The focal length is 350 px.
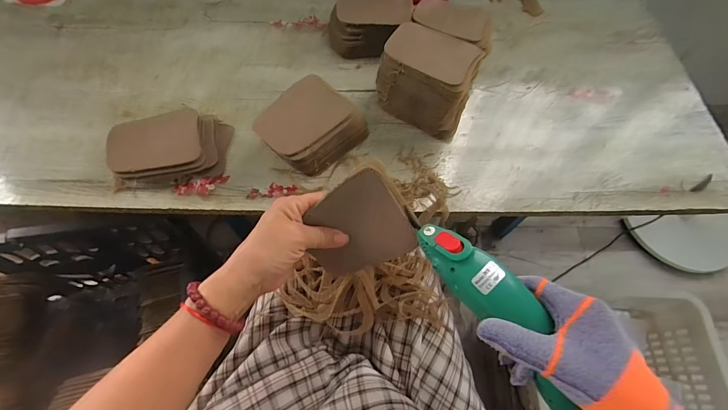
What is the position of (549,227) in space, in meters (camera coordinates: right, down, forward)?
(0.559, 0.067, 1.064)

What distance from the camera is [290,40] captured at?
62.2 cm

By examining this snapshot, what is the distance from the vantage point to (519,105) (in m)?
0.580

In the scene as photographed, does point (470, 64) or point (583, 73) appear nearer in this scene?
point (470, 64)

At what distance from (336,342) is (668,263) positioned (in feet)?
3.445

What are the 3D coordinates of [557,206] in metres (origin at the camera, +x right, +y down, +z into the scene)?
(0.269, 0.002, 0.492)

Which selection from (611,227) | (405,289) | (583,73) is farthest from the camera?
(611,227)

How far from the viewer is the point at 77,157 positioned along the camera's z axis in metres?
0.486

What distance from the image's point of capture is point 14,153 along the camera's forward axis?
0.490m

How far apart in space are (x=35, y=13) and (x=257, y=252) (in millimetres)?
691

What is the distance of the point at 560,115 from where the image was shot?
0.573 meters

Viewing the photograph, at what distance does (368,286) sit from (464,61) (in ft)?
1.036

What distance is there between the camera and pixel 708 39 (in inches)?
40.57

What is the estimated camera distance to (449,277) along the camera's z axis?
0.940 feet

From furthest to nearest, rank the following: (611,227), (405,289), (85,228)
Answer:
(611,227), (85,228), (405,289)

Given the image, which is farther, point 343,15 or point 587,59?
point 587,59

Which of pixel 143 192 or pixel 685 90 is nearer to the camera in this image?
pixel 143 192

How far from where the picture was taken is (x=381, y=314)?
434mm

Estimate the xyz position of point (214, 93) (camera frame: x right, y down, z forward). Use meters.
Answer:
(-0.240, -0.179, 0.567)

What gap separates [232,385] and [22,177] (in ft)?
1.305

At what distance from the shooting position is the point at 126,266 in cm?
69.3

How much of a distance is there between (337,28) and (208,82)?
0.230 m

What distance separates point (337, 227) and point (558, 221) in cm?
94.6
